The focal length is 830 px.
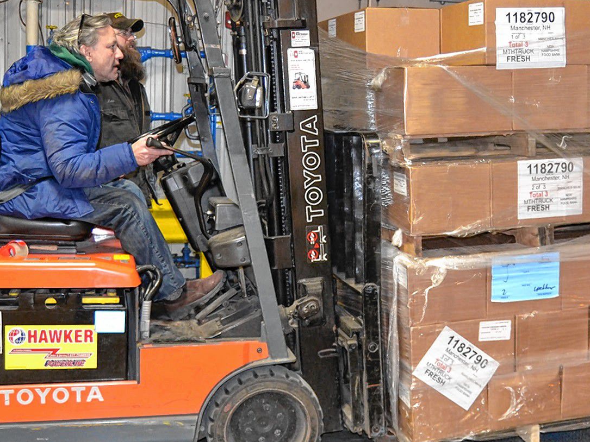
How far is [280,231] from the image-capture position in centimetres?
450

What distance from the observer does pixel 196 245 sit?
4619 millimetres

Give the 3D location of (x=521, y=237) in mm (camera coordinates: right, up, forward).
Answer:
(1228, -88, 4415)

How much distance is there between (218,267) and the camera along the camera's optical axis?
4388mm

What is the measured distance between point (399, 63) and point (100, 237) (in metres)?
1.87

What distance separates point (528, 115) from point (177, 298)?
2202 mm

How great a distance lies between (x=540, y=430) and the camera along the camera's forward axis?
443cm

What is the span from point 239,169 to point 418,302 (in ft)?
3.66

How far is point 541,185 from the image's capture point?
4309mm

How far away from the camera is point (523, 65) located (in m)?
4.27

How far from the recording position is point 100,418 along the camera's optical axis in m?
4.18

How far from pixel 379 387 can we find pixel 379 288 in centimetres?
53

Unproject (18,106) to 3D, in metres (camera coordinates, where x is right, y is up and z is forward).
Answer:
(-1.33, 0.56, 4.21)

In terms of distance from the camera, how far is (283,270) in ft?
14.9

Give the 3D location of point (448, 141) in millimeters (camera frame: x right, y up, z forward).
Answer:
(875, 455, 4674)

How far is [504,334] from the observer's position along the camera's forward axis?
429 cm

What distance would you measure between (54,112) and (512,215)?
2355mm

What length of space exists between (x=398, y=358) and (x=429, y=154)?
1.09 m
